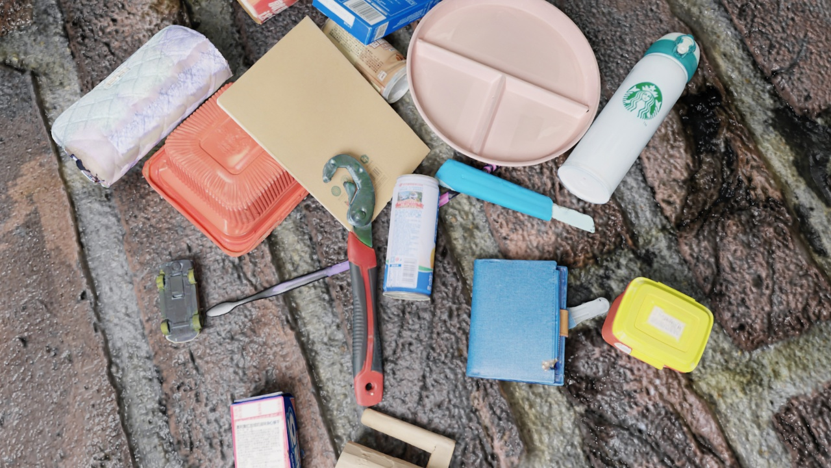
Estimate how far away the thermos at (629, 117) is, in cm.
69.8
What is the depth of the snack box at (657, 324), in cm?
62.9
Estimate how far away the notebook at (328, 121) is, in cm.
66.3
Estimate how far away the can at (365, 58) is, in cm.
72.2
